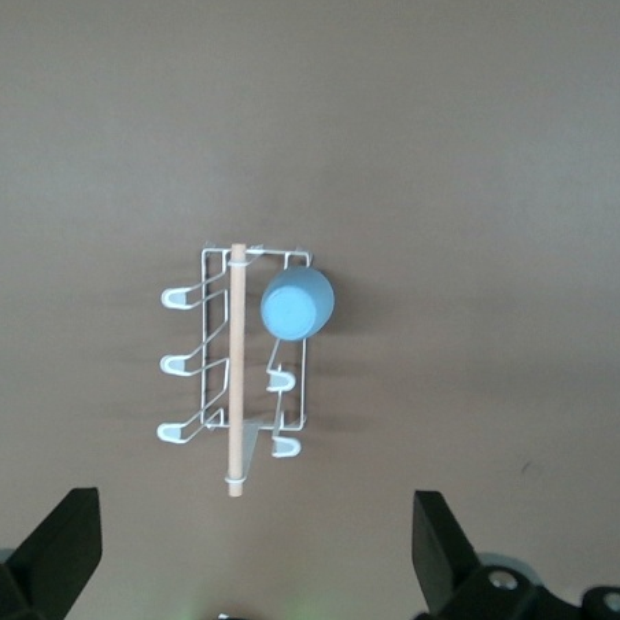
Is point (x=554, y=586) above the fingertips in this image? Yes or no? no
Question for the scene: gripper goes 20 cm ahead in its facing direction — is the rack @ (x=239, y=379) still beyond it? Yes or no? yes
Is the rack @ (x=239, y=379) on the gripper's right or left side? left
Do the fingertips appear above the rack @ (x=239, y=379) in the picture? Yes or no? no
